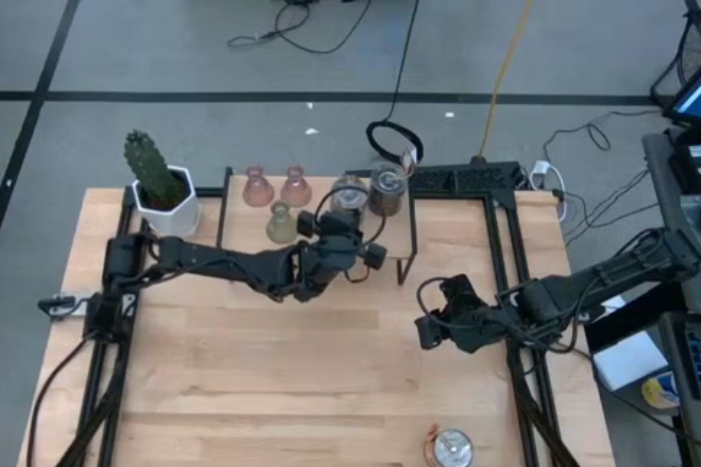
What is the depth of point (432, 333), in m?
0.767
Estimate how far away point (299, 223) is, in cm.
88.1
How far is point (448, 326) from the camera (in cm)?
80.9
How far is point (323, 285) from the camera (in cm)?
80.2
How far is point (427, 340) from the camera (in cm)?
77.0
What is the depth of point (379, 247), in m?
0.837
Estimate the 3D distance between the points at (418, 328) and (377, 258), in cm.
14.5
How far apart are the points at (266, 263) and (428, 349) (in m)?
0.307
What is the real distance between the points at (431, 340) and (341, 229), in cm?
24.1
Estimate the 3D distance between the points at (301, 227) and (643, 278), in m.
0.596
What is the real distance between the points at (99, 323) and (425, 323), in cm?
61.6
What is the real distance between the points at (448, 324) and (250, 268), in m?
0.359
